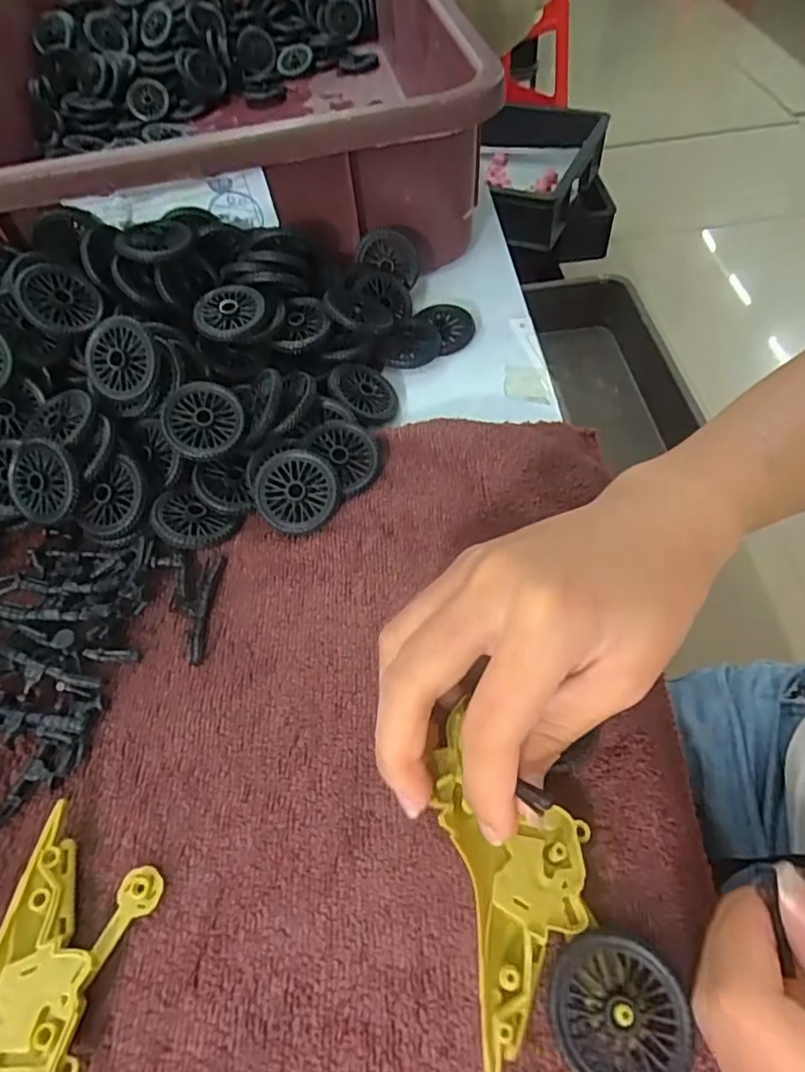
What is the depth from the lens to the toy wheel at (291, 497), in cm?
27.3
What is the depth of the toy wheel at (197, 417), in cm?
28.2
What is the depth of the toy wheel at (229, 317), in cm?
30.8
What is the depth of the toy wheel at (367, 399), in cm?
31.0
